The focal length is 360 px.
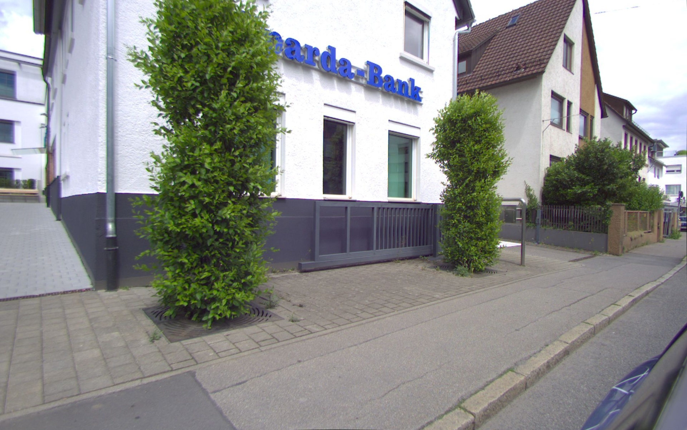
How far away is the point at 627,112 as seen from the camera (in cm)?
2801

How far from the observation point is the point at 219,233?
3.96m

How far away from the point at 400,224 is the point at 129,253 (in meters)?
5.82

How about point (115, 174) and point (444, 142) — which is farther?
point (444, 142)

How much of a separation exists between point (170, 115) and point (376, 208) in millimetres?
5617

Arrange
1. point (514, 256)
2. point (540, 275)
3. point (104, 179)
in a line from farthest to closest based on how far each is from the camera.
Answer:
point (514, 256) > point (540, 275) > point (104, 179)

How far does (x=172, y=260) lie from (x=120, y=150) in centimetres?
238

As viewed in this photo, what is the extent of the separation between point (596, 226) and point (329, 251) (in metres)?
11.3

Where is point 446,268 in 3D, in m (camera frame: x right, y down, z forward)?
(2.35, 1.21, 7.77)

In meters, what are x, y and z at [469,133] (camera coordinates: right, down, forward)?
(2.86, -1.63, 7.75)

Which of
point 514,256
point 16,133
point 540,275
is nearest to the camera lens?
point 540,275

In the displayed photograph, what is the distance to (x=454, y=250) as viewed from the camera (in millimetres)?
7834

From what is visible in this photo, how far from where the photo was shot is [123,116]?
521 cm

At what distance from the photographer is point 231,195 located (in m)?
4.45

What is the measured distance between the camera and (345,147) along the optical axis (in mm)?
8478

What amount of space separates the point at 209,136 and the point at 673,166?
78588 millimetres

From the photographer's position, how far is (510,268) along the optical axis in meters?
8.09

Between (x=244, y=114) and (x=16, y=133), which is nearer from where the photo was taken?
(x=244, y=114)

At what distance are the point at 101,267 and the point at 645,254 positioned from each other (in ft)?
51.4

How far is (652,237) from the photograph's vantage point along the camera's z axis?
16.1 m

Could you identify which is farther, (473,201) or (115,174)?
(473,201)

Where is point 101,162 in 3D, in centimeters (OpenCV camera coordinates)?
(-338, -66, 505)

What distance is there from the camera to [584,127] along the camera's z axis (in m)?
19.1
